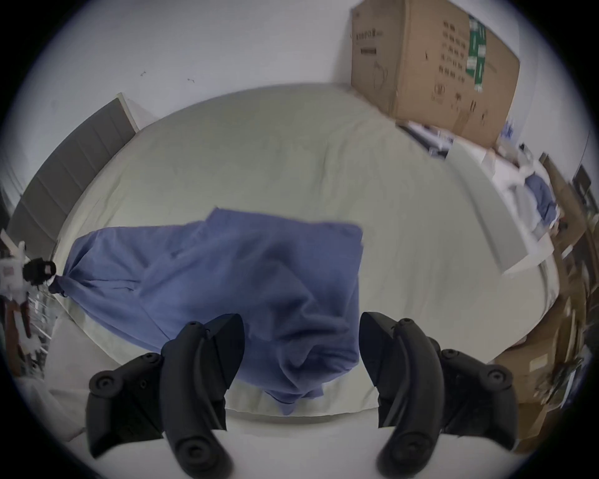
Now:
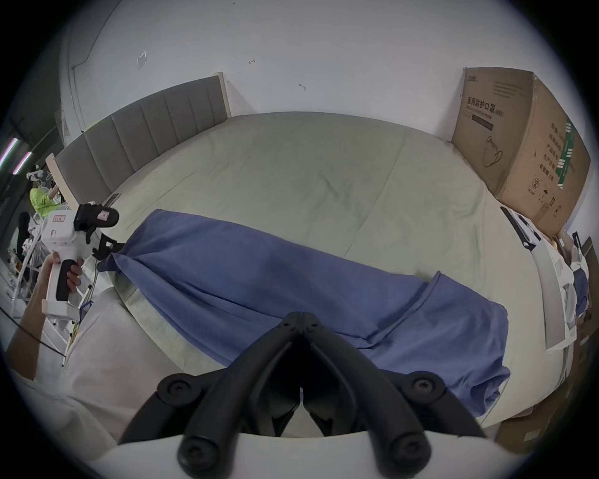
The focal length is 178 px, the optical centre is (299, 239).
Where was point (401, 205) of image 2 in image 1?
[233, 159]
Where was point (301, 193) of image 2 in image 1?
[154, 185]
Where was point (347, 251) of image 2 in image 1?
[167, 219]
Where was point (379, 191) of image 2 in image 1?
[217, 154]
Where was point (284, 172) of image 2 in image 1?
[150, 172]
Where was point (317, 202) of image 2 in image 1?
[161, 187]
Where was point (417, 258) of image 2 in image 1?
[228, 202]
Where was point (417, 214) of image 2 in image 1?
[248, 160]
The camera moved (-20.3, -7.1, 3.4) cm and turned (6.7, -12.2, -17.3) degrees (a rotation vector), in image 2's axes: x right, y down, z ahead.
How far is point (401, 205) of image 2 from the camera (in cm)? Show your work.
Match in image 1: (233, 159)
Lens distortion: too large to triangulate
Depth ≈ 29.2 cm
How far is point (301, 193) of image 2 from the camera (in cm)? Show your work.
Match in image 1: (154, 185)
Lens distortion: too large to triangulate
Depth ≈ 32.3 cm
